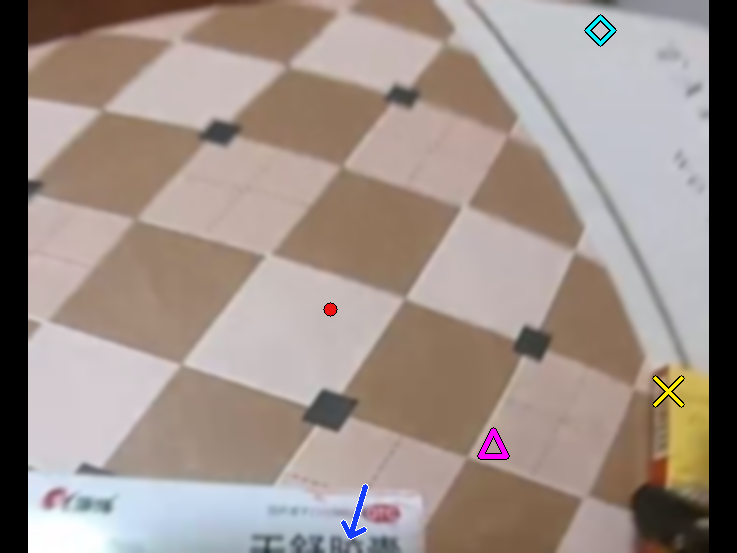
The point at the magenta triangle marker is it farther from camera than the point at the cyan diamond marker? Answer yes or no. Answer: No
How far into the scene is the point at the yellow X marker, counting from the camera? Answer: 8.8 inches
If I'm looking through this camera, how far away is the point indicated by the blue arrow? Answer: 4.4 inches
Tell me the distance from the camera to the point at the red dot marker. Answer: 8.4 inches
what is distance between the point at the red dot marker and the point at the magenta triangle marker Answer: 2.9 inches
